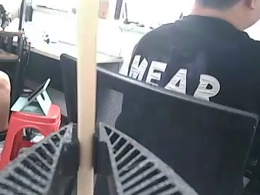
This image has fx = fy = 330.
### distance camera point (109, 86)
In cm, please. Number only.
69.1

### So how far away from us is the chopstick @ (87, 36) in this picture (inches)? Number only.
4.3

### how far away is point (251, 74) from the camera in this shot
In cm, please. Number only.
67.9

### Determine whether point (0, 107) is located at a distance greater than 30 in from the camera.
yes

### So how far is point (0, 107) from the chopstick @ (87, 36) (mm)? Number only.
1705

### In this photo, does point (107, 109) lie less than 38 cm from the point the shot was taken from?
no

